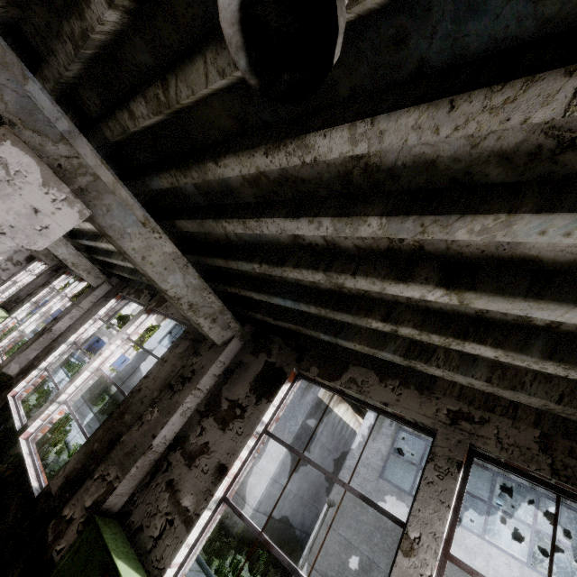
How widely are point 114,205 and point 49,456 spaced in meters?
8.22

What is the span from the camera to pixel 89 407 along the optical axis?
49.3ft

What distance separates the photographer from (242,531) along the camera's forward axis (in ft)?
38.5

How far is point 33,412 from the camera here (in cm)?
991

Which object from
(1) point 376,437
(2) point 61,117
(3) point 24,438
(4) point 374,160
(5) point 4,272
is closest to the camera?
(4) point 374,160

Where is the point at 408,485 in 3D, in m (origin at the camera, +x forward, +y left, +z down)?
(19.59, -8.17, 13.38)

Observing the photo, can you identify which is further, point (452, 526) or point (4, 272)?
point (4, 272)

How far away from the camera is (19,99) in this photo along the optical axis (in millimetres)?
2305

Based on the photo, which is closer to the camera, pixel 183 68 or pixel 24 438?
pixel 183 68

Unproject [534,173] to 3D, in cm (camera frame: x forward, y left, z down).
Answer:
(124, -106, -49)

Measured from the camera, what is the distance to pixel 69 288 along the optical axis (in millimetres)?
10102

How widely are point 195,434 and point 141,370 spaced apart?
2107cm

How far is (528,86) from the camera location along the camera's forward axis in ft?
3.08

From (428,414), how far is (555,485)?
0.93 m

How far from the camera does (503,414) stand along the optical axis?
2498 millimetres

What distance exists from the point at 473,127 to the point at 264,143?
1.09 m

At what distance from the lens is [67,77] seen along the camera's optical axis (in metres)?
2.39

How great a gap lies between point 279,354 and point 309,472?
1407 centimetres

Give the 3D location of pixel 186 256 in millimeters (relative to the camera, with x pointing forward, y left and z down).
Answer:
(3881, 1376, -431)

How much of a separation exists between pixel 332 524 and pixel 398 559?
35.4ft

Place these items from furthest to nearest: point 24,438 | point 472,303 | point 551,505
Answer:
point 551,505, point 24,438, point 472,303

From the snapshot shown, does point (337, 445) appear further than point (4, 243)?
Yes

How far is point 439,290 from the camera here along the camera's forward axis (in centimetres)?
181
